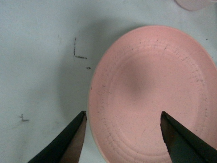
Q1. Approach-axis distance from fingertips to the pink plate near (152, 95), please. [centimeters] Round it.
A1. 9

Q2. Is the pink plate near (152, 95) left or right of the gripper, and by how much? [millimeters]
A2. right: 60

